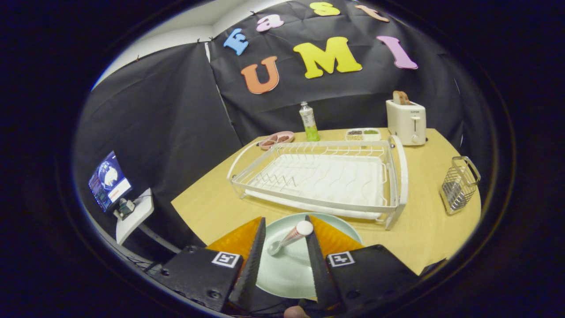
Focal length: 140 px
From the lens, the dish rack at (x=322, y=176) is about 384 mm away.
The distance from the camera to the point at (x=374, y=100) comes out to 600 mm.
The distance between the lens and the point at (x=289, y=91) is 807 mm.
From where the picture was taken, the point at (x=310, y=101) is about 790 mm away.
Looking through the camera, the point at (x=289, y=173) is about 440 mm away.
